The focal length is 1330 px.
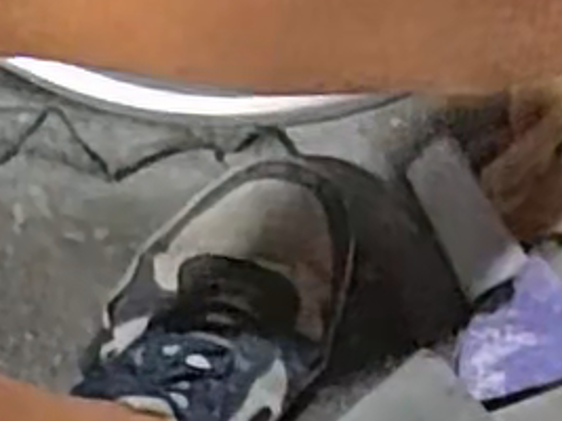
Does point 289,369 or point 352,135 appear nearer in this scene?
point 289,369

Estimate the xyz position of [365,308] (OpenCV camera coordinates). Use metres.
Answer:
(0.041, 0.049, 0.669)

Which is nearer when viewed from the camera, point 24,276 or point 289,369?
point 289,369

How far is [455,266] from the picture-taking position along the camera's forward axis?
0.653m

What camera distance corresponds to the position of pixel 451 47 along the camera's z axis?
0.378 feet

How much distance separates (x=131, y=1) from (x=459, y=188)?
1.793 ft

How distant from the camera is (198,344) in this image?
58.2cm

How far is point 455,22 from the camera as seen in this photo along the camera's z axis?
11.3 centimetres

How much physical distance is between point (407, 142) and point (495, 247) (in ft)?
0.274

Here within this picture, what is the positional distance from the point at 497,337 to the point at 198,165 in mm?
171

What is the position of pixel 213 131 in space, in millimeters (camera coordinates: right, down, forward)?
(-34, -40, 675)

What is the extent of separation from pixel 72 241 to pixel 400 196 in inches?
6.60

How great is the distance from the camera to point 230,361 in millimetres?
583

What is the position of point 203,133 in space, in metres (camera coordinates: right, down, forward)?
(-0.040, -0.039, 0.677)

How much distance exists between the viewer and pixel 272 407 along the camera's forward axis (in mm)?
610

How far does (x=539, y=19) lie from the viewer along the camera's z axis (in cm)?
11.5

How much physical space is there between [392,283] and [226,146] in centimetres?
10.8

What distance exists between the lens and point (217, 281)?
2.074ft

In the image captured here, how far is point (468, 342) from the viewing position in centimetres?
66.6

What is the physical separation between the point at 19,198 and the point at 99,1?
58.8 centimetres
